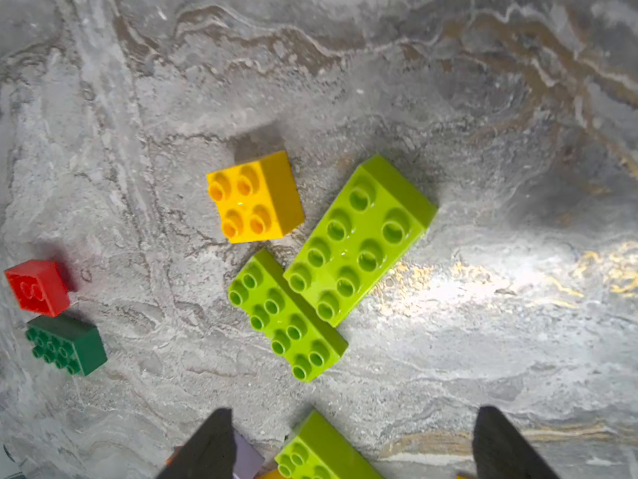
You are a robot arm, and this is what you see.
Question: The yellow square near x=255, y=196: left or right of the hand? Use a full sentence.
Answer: The lateral correction needed for the yellow square near x=255, y=196 is to the left.

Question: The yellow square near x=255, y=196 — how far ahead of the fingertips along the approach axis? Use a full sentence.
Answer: Depth-wise, along the approach, the yellow square near x=255, y=196 lies in front of the fingers by 0.083 m.

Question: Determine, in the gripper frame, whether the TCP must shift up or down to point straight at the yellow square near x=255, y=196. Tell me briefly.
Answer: Move the gripper up.

